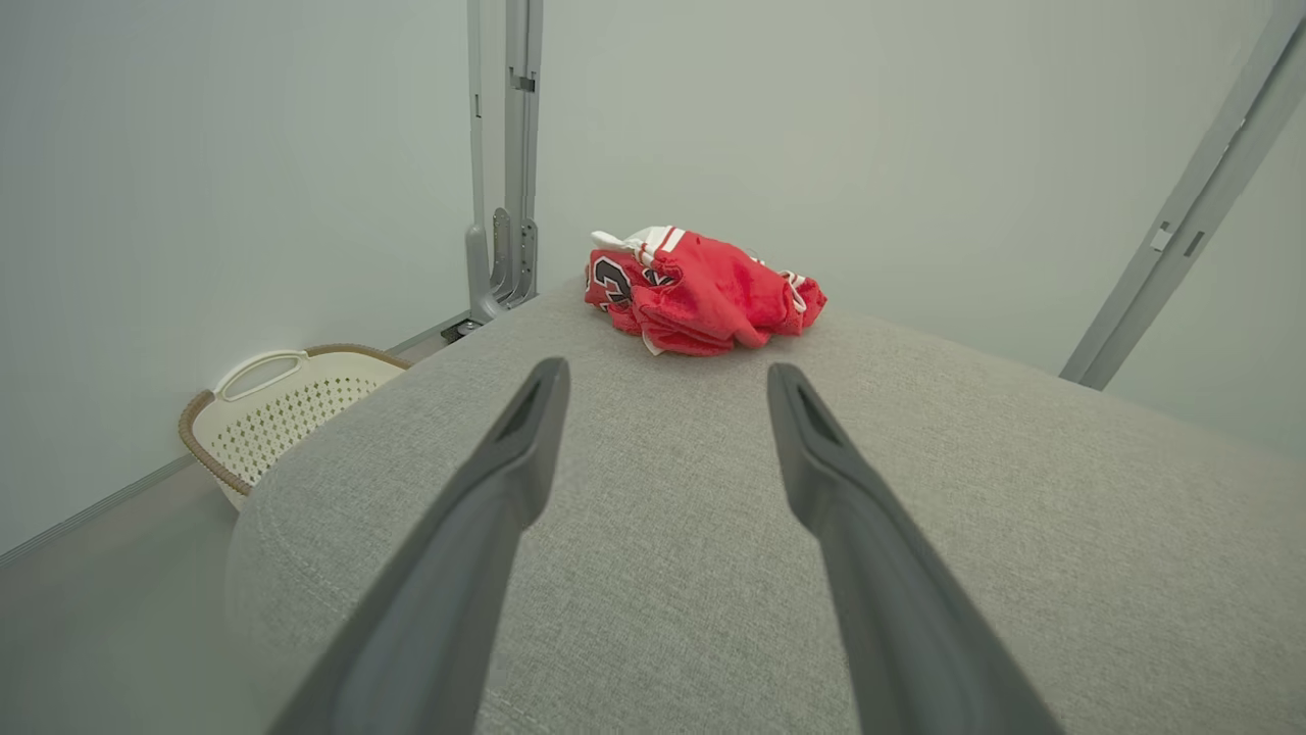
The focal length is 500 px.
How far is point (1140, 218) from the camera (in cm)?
58.1
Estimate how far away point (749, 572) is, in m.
0.233
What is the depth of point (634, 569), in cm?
22.8
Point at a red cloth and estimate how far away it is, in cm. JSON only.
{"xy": [687, 294], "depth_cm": 32.9}
